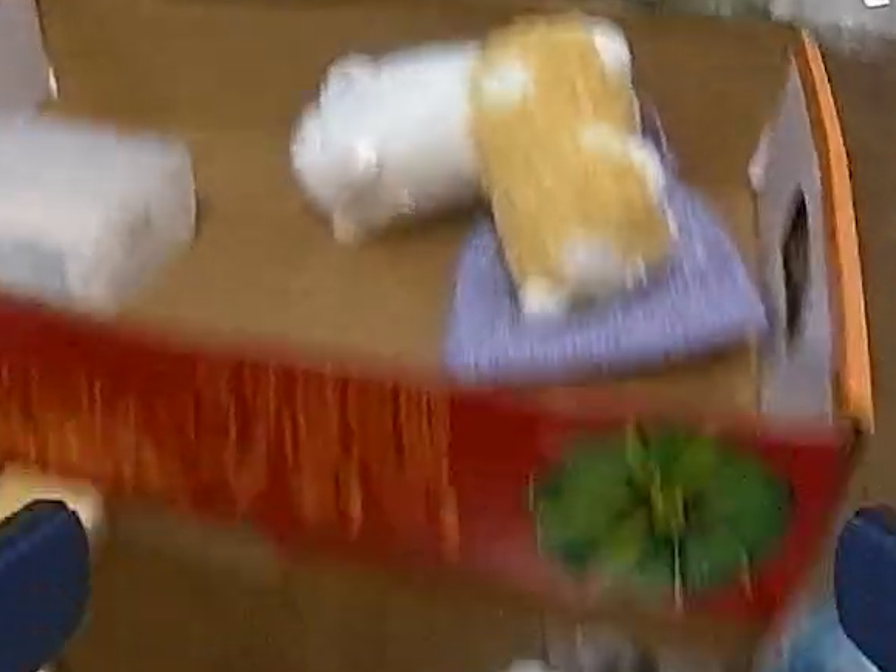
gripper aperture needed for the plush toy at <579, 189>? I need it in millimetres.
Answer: 52 millimetres.
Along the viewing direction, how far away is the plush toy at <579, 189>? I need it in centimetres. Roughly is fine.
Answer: 35 centimetres.
